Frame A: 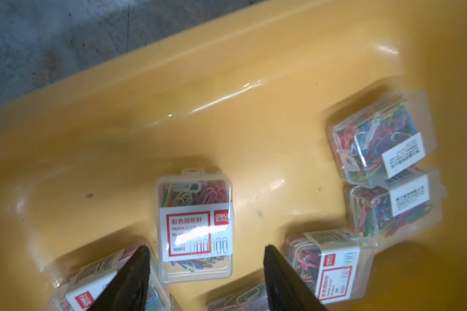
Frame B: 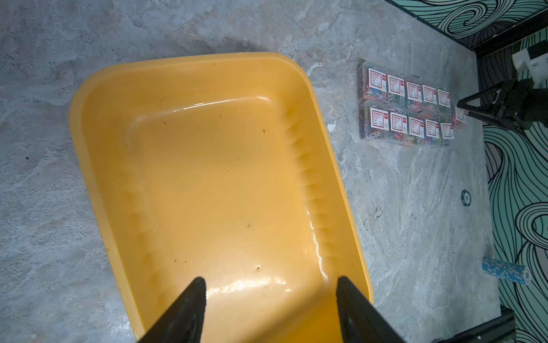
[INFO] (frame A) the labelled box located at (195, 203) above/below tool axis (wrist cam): 2 mm up
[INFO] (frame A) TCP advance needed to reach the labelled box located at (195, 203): 30 mm
